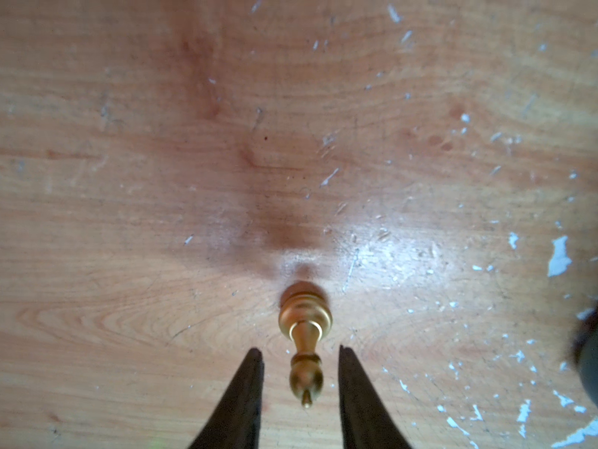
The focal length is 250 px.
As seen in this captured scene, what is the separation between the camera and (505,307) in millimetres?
126

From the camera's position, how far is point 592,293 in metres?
0.12

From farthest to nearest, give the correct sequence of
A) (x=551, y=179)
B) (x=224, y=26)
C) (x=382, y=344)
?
(x=382, y=344) > (x=551, y=179) > (x=224, y=26)

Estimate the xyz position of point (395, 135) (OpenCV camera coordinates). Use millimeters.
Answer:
(36, -31, 94)

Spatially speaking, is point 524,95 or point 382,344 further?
point 382,344

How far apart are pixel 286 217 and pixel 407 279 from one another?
64mm

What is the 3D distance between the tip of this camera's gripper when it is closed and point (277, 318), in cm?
3.4

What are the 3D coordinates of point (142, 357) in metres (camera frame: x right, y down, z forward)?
(-0.087, 0.069, 0.141)

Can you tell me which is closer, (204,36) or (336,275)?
(204,36)

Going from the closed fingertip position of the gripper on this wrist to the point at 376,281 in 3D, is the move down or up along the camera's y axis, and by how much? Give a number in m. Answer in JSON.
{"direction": "up", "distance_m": 0.023}

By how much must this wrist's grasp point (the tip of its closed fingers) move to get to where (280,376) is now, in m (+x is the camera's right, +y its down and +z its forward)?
(-0.010, 0.034, 0.050)

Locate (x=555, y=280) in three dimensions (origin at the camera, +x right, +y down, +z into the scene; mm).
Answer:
(121, 25, 120)

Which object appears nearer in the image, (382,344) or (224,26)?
(224,26)

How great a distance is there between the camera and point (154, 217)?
0.11m

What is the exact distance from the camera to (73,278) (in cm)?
11.9

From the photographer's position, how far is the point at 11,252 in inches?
4.47

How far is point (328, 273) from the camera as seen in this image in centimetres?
11.8

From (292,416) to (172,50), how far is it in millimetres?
189

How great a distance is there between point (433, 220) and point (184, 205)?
0.11 metres

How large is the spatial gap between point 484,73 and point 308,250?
0.291 feet

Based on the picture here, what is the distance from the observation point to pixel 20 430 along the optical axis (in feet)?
0.55

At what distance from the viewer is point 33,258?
4.53 inches

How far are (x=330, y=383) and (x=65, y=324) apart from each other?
0.15m

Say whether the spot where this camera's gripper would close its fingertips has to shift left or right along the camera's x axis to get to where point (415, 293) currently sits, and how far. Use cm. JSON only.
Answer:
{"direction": "right", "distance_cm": 5.7}

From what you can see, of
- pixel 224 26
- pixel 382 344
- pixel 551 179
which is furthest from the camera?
pixel 382 344

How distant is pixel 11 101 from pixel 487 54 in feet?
0.55

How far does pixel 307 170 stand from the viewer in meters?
0.10
